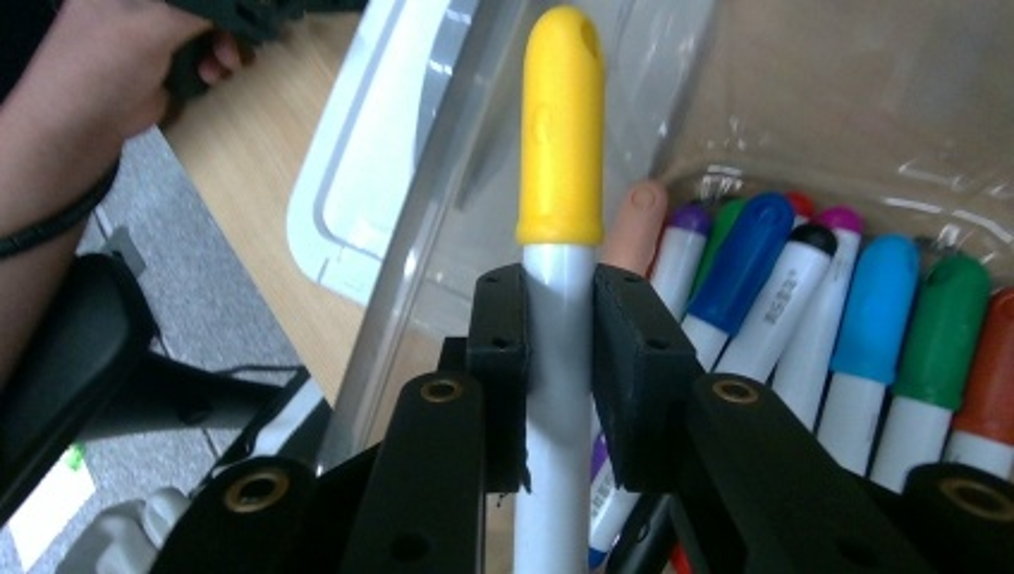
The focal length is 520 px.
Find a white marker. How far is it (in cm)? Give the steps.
Pixel: (754, 350)
Endpoints: (762, 295), (799, 316)
Span in the image = √((799 - 762)² + (316 - 295)²) = 43 px
True span ≈ 1.3 cm
Depth = focal length · true span / span in the image = 520 · 1.3 / 43 = 15.7 cm
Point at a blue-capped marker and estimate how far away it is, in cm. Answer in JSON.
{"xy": [881, 292], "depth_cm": 16.2}
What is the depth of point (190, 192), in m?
1.23
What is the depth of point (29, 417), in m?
0.32
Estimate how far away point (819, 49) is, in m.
0.20
